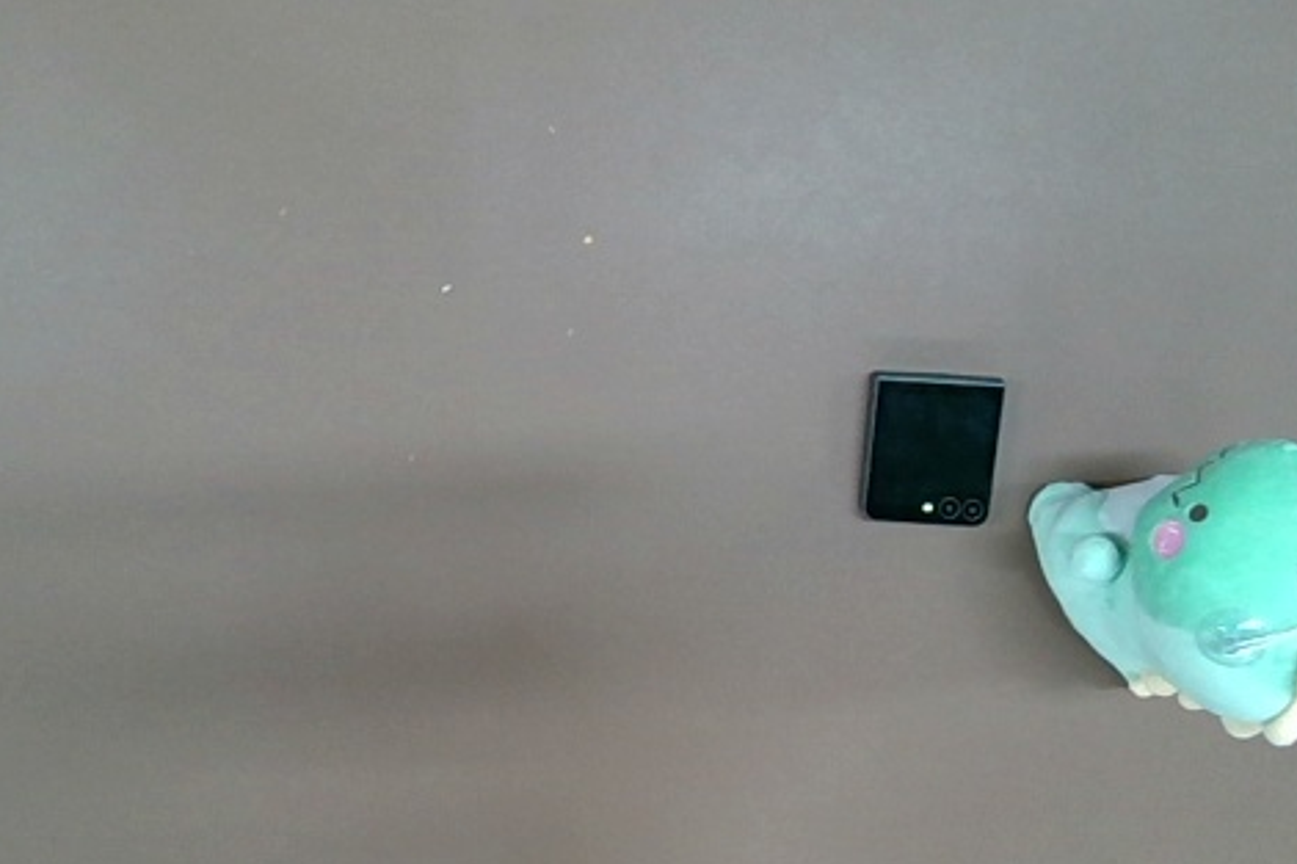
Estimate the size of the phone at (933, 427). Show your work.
Real size ≈ 8.3 cm
Opposite edges: (926, 524), (938, 375)
Size in the image = √((938 - 926)² + (524 - 375)²) = 149 px
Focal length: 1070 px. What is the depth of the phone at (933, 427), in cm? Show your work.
Distance = focal length · real size / size in the image = 1070 · 8.3 / 149 = 59.6 cm
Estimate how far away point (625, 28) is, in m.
0.56
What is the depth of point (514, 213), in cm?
57.8
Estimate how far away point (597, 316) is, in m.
0.59
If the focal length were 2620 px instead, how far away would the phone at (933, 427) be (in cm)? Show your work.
Distance = focal length · real size / size in the image = 2620 · 8.3 / 149 = 145.9 cm
